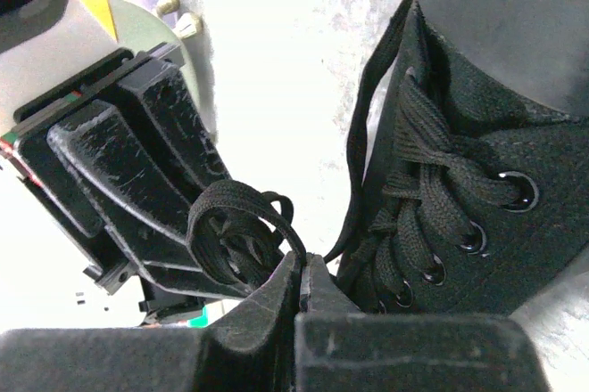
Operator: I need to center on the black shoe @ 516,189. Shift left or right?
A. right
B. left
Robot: A
